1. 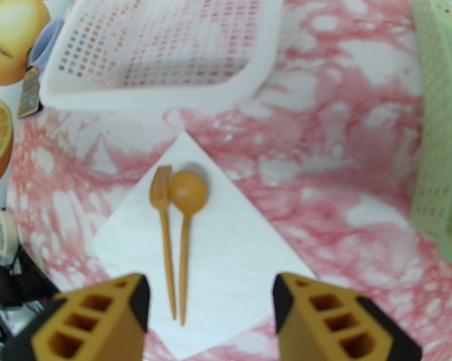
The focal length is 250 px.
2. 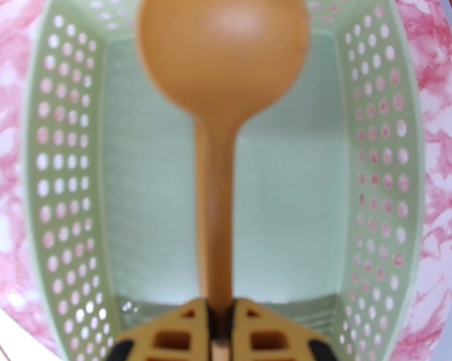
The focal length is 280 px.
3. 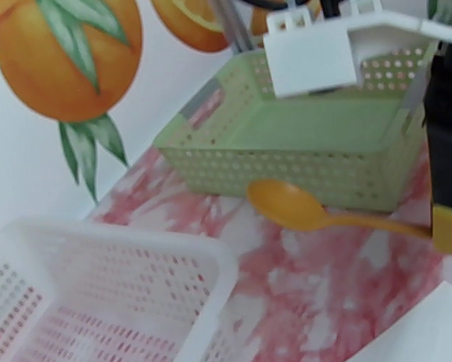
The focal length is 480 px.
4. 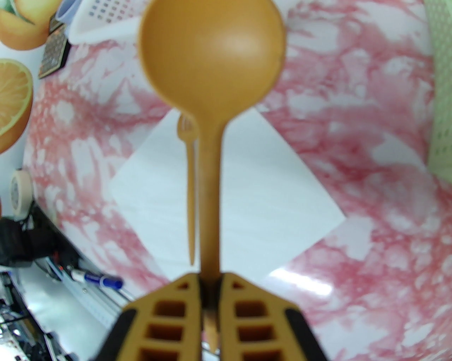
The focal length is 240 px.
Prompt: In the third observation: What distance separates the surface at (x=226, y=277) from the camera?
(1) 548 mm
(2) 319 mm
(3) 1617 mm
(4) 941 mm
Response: (2) 319 mm

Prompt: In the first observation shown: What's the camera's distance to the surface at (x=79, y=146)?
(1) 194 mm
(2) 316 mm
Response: (2) 316 mm

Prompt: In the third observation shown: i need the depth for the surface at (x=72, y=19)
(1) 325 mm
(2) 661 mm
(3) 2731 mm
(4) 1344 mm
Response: (2) 661 mm

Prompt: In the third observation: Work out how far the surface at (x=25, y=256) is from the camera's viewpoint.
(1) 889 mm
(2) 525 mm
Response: (2) 525 mm

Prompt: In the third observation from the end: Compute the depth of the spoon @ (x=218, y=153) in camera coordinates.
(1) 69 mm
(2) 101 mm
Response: (1) 69 mm

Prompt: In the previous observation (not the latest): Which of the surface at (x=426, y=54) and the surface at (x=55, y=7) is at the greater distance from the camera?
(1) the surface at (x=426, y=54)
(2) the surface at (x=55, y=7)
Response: (2) the surface at (x=55, y=7)

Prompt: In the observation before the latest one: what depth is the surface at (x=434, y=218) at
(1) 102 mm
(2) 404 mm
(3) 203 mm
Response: (3) 203 mm

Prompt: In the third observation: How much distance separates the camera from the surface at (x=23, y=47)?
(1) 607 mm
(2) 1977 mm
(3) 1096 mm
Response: (1) 607 mm

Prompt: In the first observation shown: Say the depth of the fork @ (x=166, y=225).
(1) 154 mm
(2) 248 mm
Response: (2) 248 mm

